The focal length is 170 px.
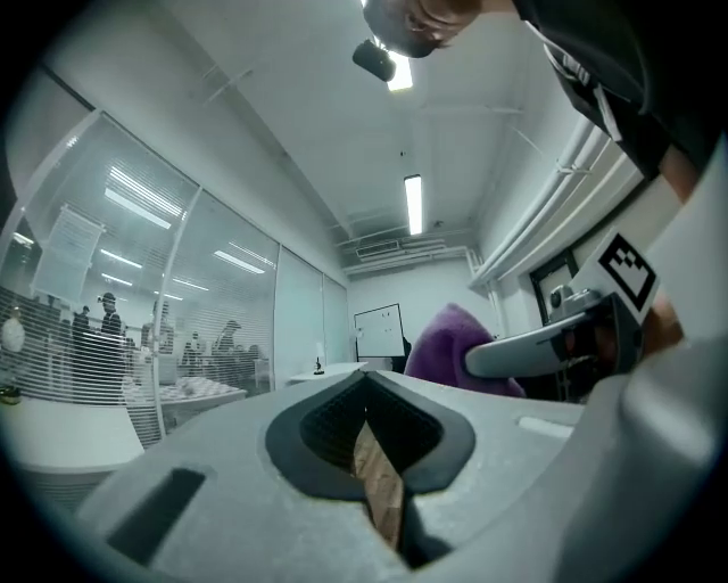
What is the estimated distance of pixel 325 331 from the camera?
280.9 cm

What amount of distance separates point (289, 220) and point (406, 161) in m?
1.905

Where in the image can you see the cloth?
[449,346]

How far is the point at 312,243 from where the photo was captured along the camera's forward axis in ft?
9.207

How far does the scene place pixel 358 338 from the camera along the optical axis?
3.543m

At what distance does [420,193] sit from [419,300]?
2.285 meters

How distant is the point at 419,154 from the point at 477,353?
8.715ft

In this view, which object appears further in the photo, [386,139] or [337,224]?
[337,224]

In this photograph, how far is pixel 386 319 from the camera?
3.156m

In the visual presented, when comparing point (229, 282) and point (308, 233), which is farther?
point (308, 233)

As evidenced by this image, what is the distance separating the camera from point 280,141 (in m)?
1.630

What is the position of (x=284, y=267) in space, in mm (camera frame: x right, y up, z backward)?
(-1011, 282, -2094)

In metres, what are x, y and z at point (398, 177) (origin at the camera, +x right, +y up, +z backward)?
(0.551, 1.763, -2.411)

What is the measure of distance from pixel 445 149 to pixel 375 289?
2999 millimetres

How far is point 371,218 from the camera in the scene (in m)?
3.228

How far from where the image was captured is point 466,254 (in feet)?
10.997

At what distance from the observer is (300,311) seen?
7.510 feet

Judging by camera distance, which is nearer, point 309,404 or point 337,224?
point 309,404
